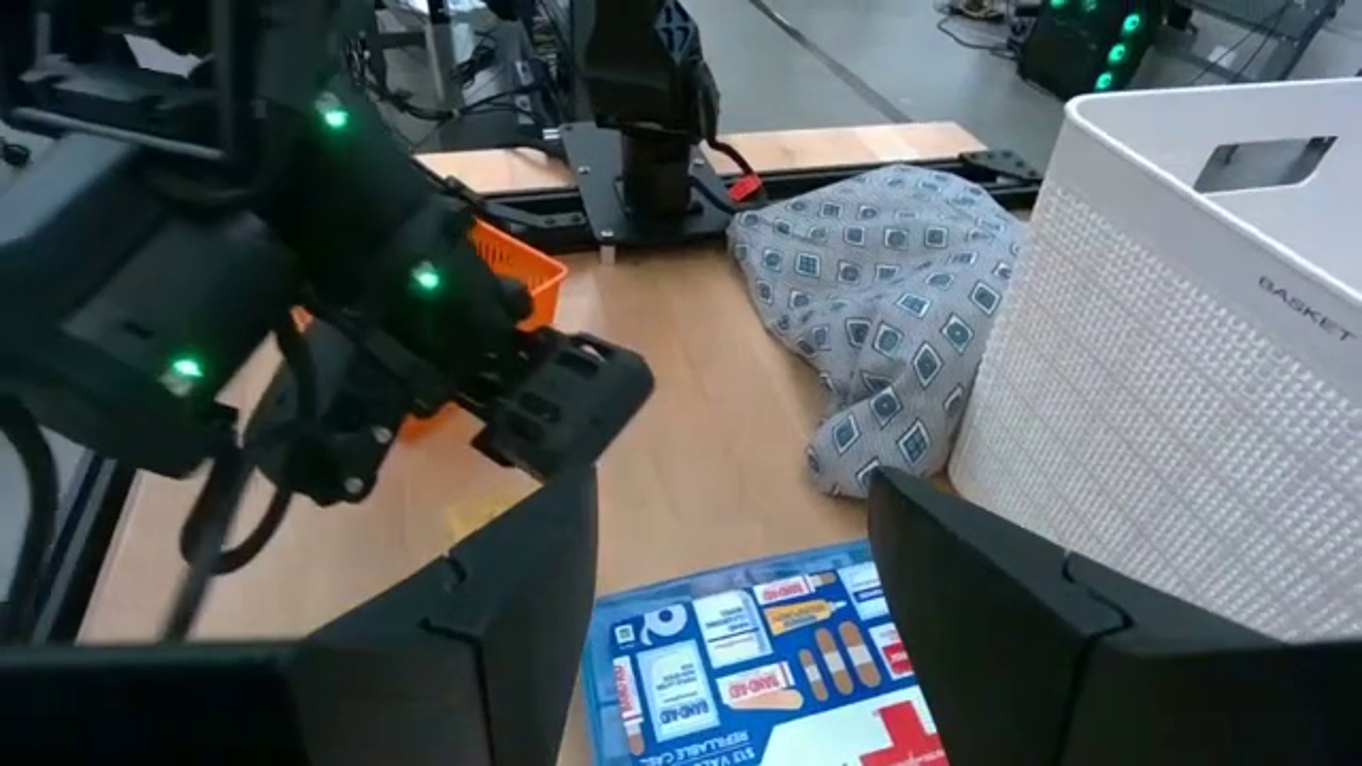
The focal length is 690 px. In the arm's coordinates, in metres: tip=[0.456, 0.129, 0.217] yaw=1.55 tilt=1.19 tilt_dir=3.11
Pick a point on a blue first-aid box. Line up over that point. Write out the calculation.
Blue first-aid box: pixel (758, 671)
Spot straight below the gripper: below the picture
Offset right in the picture ≈ 0.028 m
Offset up in the picture ≈ 0.059 m
Picture right, in the arm's axes = (cos(yaw), sin(yaw)) = (cos(1.55), sin(1.55)) = (0.021, 1.000)
Picture up, in the arm's axes = (-sin(yaw), cos(yaw)) = (-1.000, 0.021)
Move = offset right * picture right + offset up * picture up = 0.028 * (0.021, 1.000) + 0.059 * (-1.000, 0.021) = (-0.058, 0.029) m
New position = tip + move = (0.456, 0.129) + (-0.058, 0.029) = (0.398, 0.158) m
Length of the move = sqrt((-0.058)^2 + 0.029^2) = 0.065 m
Already lined up (within 0.02 m)? 0.065 >= 0.02, so no
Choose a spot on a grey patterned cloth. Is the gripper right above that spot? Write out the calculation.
Grey patterned cloth: pixel (877, 258)
Spot straight below the gripper: below the picture
Offset right in the picture ≈ 0.131 m
Offset up in the picture ≈ 0.340 m
Picture right, in the arm's axes = (cos(yaw), sin(yaw)) = (cos(1.55), sin(1.55)) = (0.021, 1.000)
Picture up, in the arm's axes = (-sin(yaw), cos(yaw)) = (-1.000, 0.021)
Move = offset right * picture right + offset up * picture up = 0.131 * (0.021, 1.000) + 0.340 * (-1.000, 0.021) = (-0.337, 0.138) m
New position = tip + move = (0.456, 0.129) + (-0.337, 0.138) = (0.119, 0.267) m
Length of the move = sqrt((-0.337)^2 + 0.138^2) = 0.364 m
Lined up (within 0.02 m)? 0.364 >= 0.02, so no
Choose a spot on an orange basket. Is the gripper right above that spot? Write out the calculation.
Orange basket: pixel (541, 264)
Spot straight below the gripper: below the picture
Offset right in the picture ≈ -0.096 m
Offset up in the picture ≈ 0.316 m
Picture right, in the arm's axes = (cos(yaw), sin(yaw)) = (cos(1.55), sin(1.55)) = (0.021, 1.000)
Picture up, in the arm's axes = (-sin(yaw), cos(yaw)) = (-1.000, 0.021)
Move = offset right * picture right + offset up * picture up = -0.096 * (0.021, 1.000) + 0.316 * (-1.000, 0.021) = (-0.318, -0.089) m
New position = tip + move = (0.456, 0.129) + (-0.318, -0.089) = (0.138, 0.040) m
Length of the move = sqrt((-0.318)^2 + (-0.089)^2) = 0.330 m
Lined up (within 0.02 m)? 0.330 >= 0.02, so no
